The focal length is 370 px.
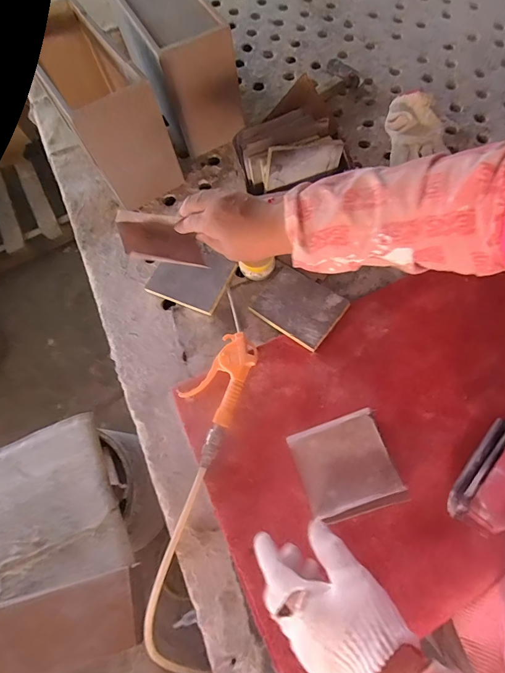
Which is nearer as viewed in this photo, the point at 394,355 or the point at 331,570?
the point at 331,570

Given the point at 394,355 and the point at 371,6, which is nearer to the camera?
the point at 394,355

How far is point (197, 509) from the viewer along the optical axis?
0.50 m

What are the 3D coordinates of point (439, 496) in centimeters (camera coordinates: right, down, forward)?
(23.8, 20.1, 46.5)

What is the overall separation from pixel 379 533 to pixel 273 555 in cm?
16.2

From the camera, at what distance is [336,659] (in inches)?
12.15

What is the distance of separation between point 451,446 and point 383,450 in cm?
9.5

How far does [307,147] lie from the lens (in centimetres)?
53.5

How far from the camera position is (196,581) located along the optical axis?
0.47 m

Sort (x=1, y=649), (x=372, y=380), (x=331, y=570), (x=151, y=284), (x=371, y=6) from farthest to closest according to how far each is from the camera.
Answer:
(x=371, y=6)
(x=1, y=649)
(x=151, y=284)
(x=372, y=380)
(x=331, y=570)

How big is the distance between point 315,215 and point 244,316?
0.25m

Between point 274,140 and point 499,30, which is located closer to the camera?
point 274,140

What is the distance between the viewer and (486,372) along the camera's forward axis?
51.6cm

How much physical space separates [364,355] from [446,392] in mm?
124

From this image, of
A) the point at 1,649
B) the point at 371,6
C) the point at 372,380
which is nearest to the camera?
the point at 372,380

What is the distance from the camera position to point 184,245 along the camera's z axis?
514 mm

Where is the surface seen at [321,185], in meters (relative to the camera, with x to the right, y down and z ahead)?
(0.074, -0.160, 0.377)

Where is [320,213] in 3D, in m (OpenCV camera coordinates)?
(0.070, -0.127, 0.367)

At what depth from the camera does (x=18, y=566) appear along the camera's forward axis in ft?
2.63

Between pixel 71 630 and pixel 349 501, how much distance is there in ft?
1.87

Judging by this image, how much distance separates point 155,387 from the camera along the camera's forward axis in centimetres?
55.9

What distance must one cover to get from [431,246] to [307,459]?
307mm

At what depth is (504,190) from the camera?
0.28 m
